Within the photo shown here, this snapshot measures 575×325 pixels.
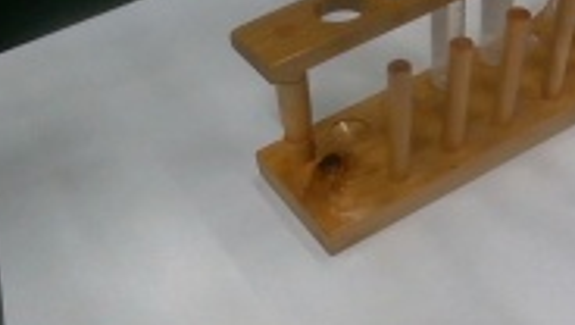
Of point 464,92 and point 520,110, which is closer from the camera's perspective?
point 464,92

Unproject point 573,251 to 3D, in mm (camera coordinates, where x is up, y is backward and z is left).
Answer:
(-37, -286, -119)

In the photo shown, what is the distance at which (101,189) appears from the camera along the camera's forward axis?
351 mm

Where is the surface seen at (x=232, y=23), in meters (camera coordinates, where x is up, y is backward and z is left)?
(0.092, -0.455, 0.037)

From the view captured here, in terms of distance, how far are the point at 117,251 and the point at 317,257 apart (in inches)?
3.73

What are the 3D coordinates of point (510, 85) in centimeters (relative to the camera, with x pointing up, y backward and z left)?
(3.4, -30.9, -9.9)

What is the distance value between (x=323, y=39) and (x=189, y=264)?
0.382 feet

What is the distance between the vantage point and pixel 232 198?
334 mm

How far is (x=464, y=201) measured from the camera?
314mm

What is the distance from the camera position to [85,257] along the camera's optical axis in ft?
1.04

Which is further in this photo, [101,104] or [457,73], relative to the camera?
[101,104]

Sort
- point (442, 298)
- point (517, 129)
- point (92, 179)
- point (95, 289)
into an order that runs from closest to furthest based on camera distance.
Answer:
point (442, 298)
point (95, 289)
point (517, 129)
point (92, 179)

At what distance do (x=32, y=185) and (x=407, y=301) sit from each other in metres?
0.21

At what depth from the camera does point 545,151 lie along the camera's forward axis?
13.08 inches

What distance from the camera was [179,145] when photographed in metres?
0.37

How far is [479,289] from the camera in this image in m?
0.28

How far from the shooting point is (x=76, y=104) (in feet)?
1.34

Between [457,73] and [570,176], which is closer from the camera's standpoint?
[457,73]

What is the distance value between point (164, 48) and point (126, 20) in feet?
0.18

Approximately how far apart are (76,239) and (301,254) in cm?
11.2

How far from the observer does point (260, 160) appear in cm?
33.3

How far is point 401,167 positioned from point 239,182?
0.276 ft

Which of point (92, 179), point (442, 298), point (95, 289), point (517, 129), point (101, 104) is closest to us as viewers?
point (442, 298)
